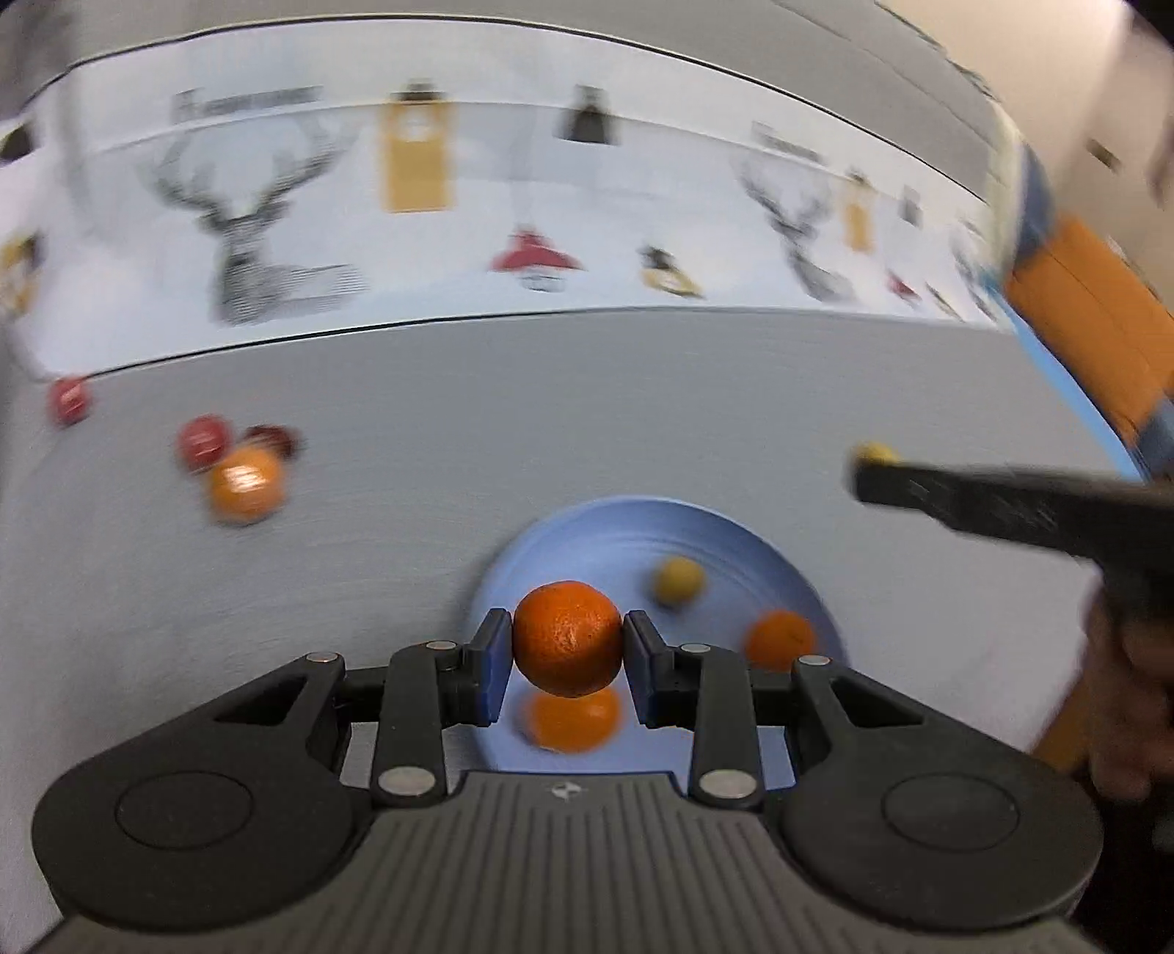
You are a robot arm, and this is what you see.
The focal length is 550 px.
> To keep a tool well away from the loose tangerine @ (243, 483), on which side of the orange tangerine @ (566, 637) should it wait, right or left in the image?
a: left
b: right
b
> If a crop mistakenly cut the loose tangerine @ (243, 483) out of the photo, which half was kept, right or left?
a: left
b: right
b
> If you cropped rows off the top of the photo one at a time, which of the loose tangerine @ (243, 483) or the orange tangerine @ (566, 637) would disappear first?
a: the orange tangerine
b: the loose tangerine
b
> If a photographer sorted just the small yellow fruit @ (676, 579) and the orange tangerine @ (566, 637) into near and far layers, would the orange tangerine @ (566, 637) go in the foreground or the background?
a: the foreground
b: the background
a
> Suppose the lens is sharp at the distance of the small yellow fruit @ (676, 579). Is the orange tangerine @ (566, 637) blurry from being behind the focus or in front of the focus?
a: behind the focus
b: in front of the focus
b
